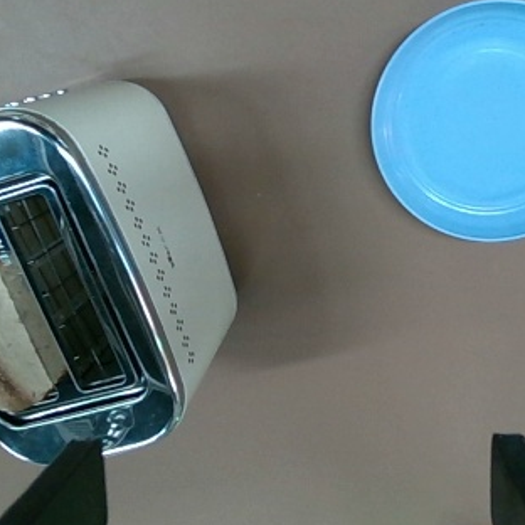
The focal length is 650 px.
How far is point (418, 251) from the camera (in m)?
0.588
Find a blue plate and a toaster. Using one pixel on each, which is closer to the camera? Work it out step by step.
Blue plate: pixel (497, 110), depth ~ 53.8 cm
Toaster: pixel (66, 185), depth ~ 39.9 cm
Depths: 39.9 < 53.8
Closer to the camera: toaster
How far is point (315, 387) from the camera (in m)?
0.637
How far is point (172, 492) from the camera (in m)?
0.689
